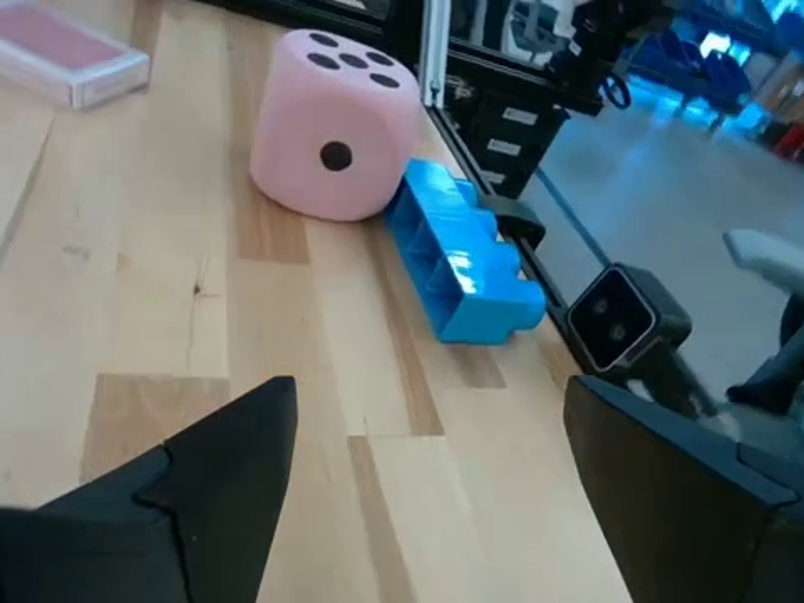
Find the left/right offset of the bright blue plastic building brick relative to the tips of the gripper. (Unit: m) Tell me briefly. -> 0.033 meters right to line up with the bright blue plastic building brick.
Is the bright blue plastic building brick beyond where the jaws end up after a 0.07 meters advance along their pointing direction? Write 1 for yes and 0 for no. -> 1
